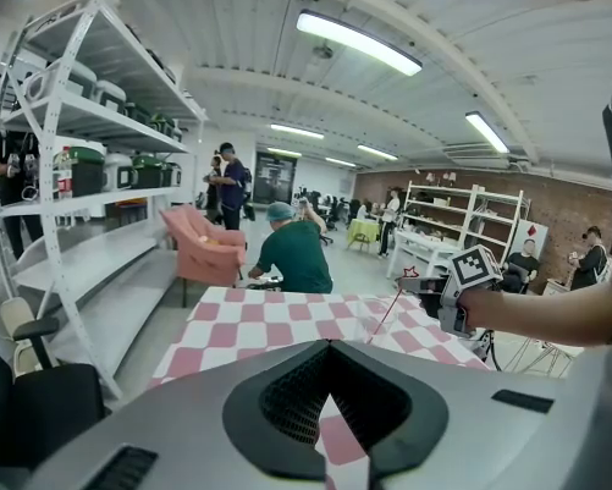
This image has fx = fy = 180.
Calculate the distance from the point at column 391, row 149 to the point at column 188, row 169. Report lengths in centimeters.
595.3
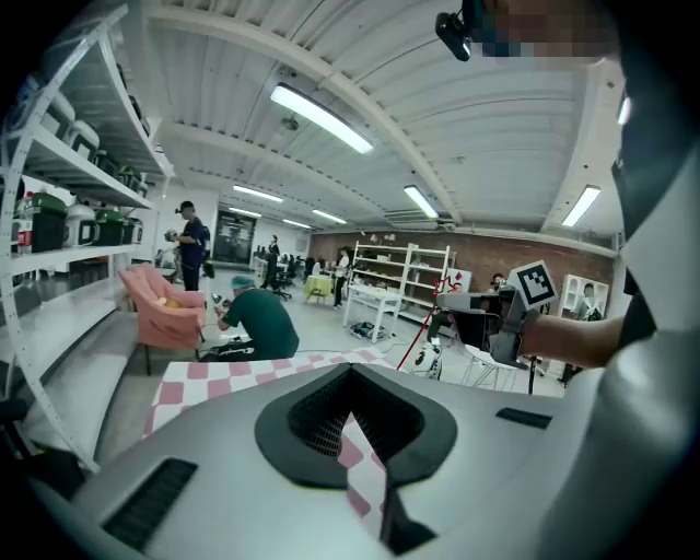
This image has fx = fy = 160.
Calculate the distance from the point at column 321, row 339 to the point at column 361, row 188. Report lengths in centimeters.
329.3
